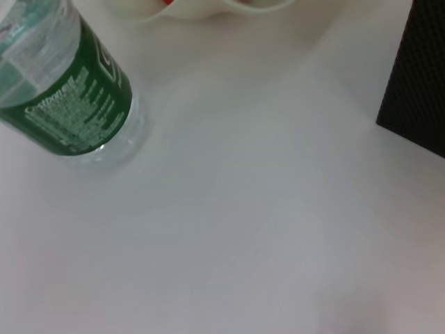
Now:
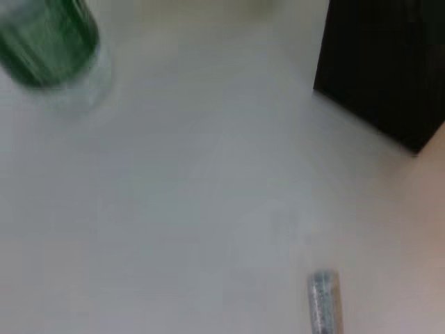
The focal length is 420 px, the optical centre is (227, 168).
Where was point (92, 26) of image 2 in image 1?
[123, 82]
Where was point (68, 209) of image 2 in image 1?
[114, 283]
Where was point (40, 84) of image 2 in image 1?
[72, 151]
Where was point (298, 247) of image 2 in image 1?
[377, 316]
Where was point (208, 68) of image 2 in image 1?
[251, 109]
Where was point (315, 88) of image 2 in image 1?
[378, 123]
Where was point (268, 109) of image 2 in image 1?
[323, 152]
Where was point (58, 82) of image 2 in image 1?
[90, 147]
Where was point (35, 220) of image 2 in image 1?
[80, 297]
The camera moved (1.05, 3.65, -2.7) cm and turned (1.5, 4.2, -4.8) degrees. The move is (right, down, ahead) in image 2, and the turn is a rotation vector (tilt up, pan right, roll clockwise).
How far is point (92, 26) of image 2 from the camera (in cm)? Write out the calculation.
Same point in image 1: (123, 82)
Lens distortion: small
Corrected for the turn = (123, 82) rotated by (-1.5, -4.2, 4.8) degrees = (98, 82)
Disparity in y = 82 - 26 = 56 px
Pixels from centre = 82 - 168 = -86 px
Depth = (focal length * move down - pixels from centre * move ahead) / disparity = (420 * 3.65 - (-86) * (-2.7)) / 56 = (1533 - 232.2) / 56 = 1300.8 / 56 = 23.2 cm
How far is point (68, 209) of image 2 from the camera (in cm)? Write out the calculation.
Same point in image 1: (114, 283)
Lens distortion: small
Corrected for the turn = (114, 283) rotated by (-1.5, -4.2, 4.8) degrees = (69, 286)
Disparity in y = 286 - 209 = 77 px
Pixels from centre = 286 - 168 = 118 px
Depth = (focal length * move down - pixels from centre * move ahead) / disparity = (420 * 3.65 - 118 * (-2.7)) / 77 = (1533 - (-318.6)) / 77 = 1851.6 / 77 = 24.0 cm
